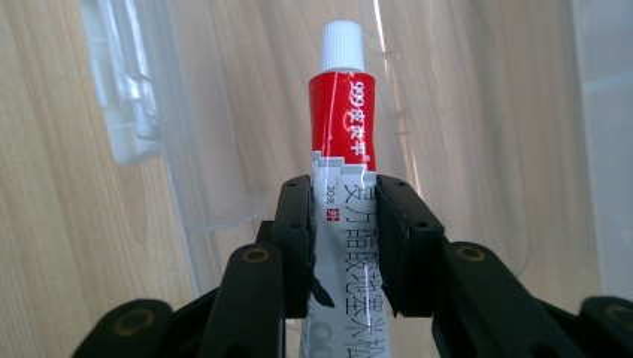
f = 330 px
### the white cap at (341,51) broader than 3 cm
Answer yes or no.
No.

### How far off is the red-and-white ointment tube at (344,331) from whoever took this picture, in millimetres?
90 mm, roughly.

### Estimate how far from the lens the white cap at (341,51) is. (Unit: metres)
Depth: 0.107 m.

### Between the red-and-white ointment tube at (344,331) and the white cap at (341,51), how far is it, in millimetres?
It's about 86 mm.

